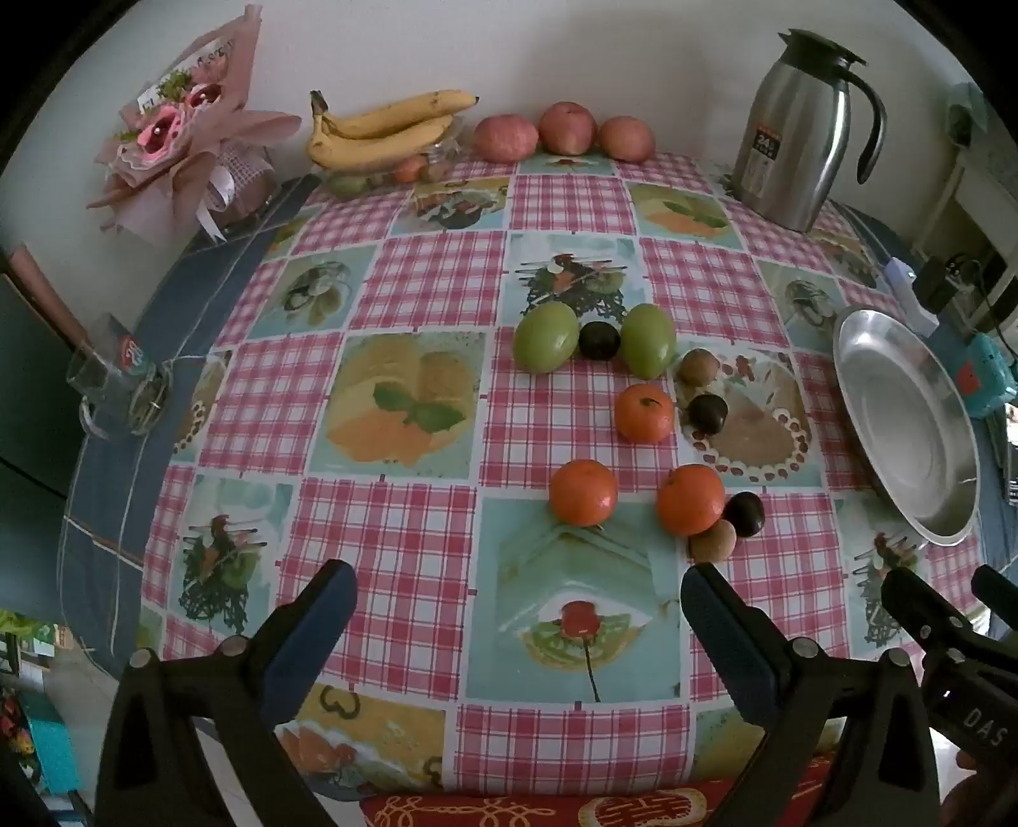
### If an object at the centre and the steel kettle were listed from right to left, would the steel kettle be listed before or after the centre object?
Before.

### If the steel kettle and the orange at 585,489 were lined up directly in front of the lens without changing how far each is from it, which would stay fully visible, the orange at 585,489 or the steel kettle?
The orange.

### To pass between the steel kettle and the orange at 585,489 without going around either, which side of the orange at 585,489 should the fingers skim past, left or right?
Right.

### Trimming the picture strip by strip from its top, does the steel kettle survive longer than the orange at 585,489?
No.

